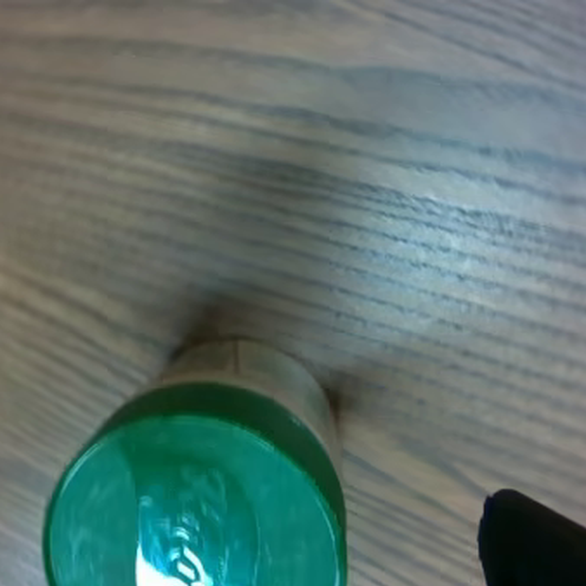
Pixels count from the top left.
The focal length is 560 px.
Operator: What distance along the pointing axis separates the jaws from the green-lidded jar located at 193,536, in cm? Leave out the unit.
Robot: 1.4
Operator: I'm the arm. In my wrist camera, how far is the green-lidded jar located at 193,536 above or below where I'm pointing, in cm? Leave out the unit. Positive means down.
Robot: 1.9
Operator: sideways move needed to align with the green-lidded jar located at 193,536, in cm? Leave out the unit. Positive means right.
Robot: -0.4
